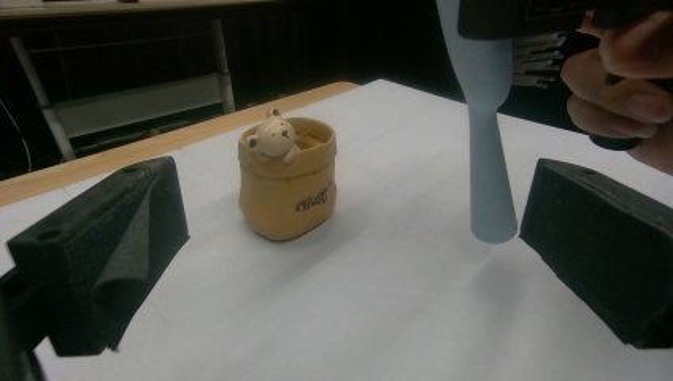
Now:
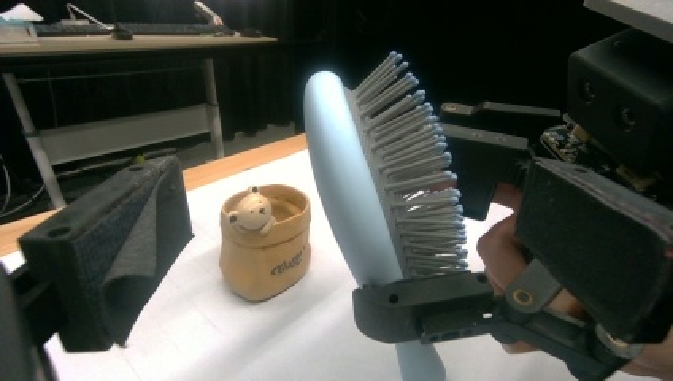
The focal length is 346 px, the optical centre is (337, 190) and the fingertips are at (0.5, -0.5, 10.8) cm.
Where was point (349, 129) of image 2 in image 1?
out of view
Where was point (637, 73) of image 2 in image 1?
out of view
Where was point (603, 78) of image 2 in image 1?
out of view
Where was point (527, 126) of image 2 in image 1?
out of view
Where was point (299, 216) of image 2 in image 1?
[325, 145]
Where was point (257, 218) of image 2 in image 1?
[280, 142]
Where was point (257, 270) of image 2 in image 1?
[281, 205]
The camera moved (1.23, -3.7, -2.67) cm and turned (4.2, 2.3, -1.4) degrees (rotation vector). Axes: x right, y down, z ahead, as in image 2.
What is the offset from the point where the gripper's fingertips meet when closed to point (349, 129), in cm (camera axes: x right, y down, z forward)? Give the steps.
Same point in image 1: out of view, so can't triangulate
Depth by eye ≈ 9.6 cm
Right of the camera = (x − centre x) × depth / focal length = (349 − 337) × 9.6 / 346 = 0.3 cm
Down from the camera = (y − centre y) × depth / focal length = (129 − 190) × 9.6 / 346 = -1.7 cm
Offset = (right, down, depth) − fingertips = (0.3, -1.7, 9.6) − (0.5, -0.5, 10.8) = (-0.2, -1.2, -1.2) cm
Is that point where the fingertips would close? maybe
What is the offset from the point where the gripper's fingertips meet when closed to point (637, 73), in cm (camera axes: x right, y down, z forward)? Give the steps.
Same point in image 1: out of view, so can't triangulate
Depth by eye ≈ 9.8 cm
Right of the camera = (x − centre x) × depth / focal length = (637 − 337) × 9.8 / 346 = 8.5 cm
Down from the camera = (y − centre y) × depth / focal length = (73 − 190) × 9.8 / 346 = -3.3 cm
Offset = (right, down, depth) − fingertips = (8.5, -3.3, 9.8) − (0.5, -0.5, 10.8) = (8.0, -2.8, -1.0) cm
Is that point where the fingertips would close? no
